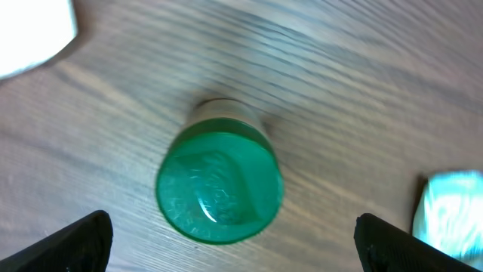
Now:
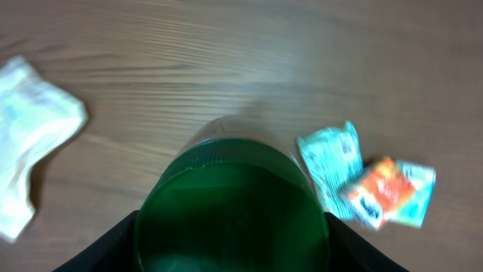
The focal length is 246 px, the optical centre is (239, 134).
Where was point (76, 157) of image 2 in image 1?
[40, 100]
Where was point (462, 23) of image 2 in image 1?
out of view
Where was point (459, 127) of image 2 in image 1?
out of view
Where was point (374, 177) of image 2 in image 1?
out of view
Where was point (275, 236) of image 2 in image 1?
moved
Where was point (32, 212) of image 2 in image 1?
out of view
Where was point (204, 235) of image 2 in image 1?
moved
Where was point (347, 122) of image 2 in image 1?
out of view
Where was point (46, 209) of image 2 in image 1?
out of view
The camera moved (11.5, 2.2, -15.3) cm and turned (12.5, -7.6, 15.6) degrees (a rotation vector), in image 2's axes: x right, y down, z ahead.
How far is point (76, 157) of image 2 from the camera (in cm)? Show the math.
In image 1: (40, 100)
Lens distortion: small
Without the rotation = (40, 100) rotated by (-12.5, 7.6, -15.6) degrees = (91, 200)
Disparity in y = 200 − 157 = 43 px
Pixels from centre = 200 − 134 = 66 px
Depth = (focal length × move down − pixels from centre × move ahead) ÷ disparity = (246 × 2.2 − 66 × (-15.3)) ÷ 43 = (541.2 − (-1009.8)) ÷ 43 = 1551 ÷ 43 = 36.1 cm
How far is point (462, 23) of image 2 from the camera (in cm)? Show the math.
In image 1: out of view, so can't triangulate
Estimated depth ≈ 31.6 cm
